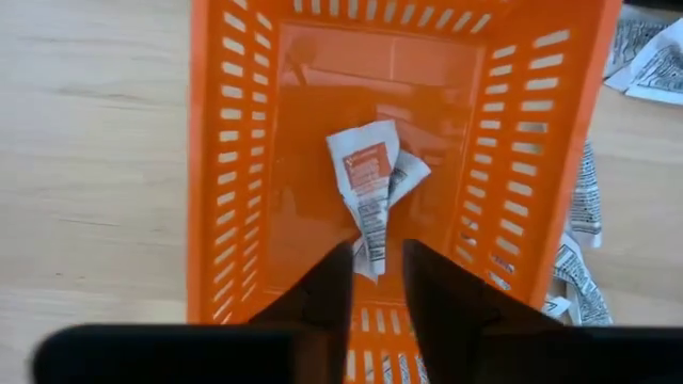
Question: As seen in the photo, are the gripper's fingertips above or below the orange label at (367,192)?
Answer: below

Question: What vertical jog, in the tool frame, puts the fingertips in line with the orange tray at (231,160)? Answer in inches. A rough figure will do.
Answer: up by 1

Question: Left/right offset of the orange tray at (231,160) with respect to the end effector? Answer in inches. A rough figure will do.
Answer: left by 2

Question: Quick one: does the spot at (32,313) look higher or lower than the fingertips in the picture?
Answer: lower

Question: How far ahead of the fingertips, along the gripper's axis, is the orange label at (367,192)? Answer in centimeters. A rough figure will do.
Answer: 3

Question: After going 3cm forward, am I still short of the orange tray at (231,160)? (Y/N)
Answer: N

